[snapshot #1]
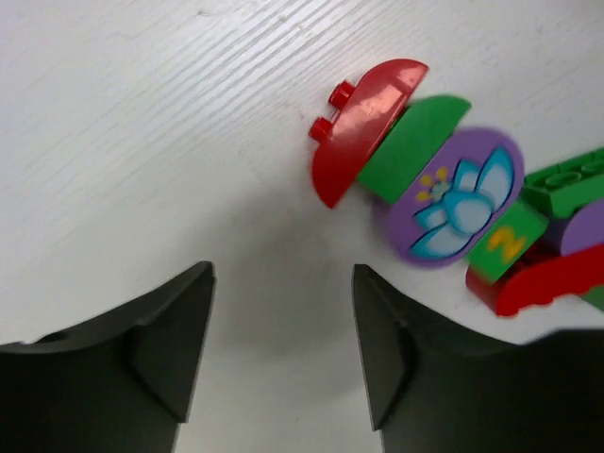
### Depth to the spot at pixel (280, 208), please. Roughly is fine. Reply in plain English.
That's 18 centimetres.

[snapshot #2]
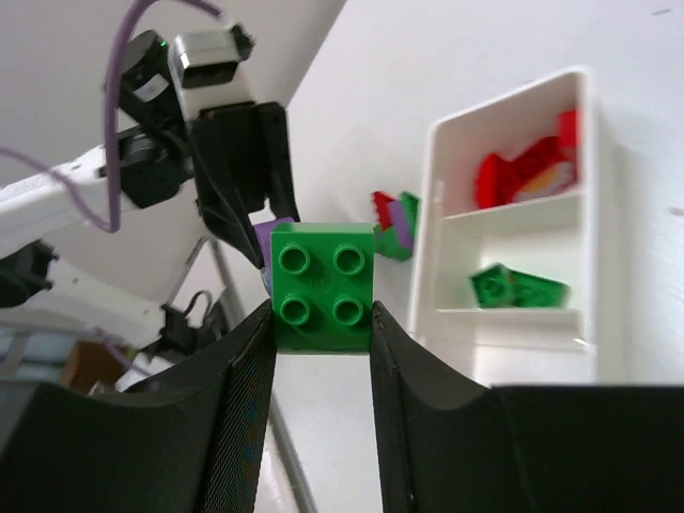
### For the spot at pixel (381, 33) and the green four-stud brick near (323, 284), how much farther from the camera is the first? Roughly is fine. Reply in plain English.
It's 55 centimetres farther away.

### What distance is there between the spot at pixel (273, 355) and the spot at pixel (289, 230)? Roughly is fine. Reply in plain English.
4 centimetres

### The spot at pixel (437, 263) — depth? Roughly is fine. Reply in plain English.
It's about 38 centimetres away.

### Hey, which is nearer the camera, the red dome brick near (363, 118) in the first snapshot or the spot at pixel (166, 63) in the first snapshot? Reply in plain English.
That's the red dome brick near (363, 118) in the first snapshot.

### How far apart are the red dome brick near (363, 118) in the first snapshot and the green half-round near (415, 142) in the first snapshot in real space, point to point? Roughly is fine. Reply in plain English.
approx 2 centimetres

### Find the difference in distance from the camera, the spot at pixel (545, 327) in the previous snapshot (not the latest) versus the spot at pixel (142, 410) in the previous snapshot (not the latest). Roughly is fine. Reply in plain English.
Just about 11 centimetres.

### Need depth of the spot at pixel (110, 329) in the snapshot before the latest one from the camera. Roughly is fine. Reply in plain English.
I'd estimate 8 centimetres.

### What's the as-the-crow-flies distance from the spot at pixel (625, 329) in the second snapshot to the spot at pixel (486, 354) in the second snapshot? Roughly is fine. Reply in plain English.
approx 12 centimetres

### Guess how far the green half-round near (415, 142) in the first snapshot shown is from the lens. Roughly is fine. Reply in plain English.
The camera is 14 centimetres from the green half-round near (415, 142) in the first snapshot shown.

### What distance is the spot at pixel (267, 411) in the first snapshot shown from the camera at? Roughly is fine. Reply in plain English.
Looks like 21 centimetres.

